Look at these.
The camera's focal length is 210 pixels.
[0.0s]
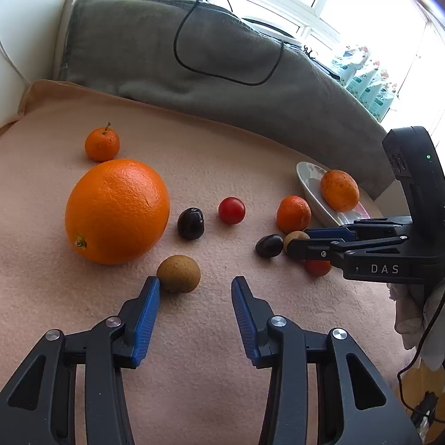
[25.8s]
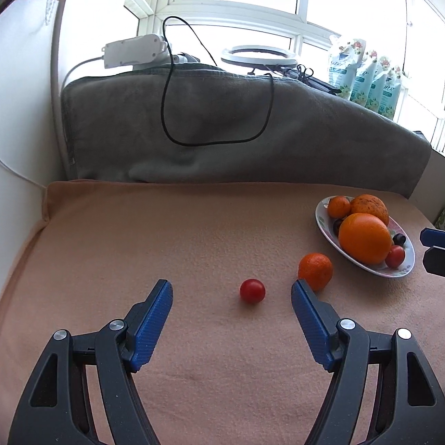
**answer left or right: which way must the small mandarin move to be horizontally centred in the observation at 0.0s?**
right

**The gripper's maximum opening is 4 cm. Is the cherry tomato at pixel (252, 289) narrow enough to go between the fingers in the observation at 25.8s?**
yes

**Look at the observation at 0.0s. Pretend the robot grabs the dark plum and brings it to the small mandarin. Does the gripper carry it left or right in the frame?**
left

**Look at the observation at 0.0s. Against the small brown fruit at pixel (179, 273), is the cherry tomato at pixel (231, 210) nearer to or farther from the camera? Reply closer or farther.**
farther

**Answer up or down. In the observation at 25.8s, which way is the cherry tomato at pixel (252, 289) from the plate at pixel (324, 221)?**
down

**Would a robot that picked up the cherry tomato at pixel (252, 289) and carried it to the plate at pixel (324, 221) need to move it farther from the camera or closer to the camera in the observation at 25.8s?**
farther

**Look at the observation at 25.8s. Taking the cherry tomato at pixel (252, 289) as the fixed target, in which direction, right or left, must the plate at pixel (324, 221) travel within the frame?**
left

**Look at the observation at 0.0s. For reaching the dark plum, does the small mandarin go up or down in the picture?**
down

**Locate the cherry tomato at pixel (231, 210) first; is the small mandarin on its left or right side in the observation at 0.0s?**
left

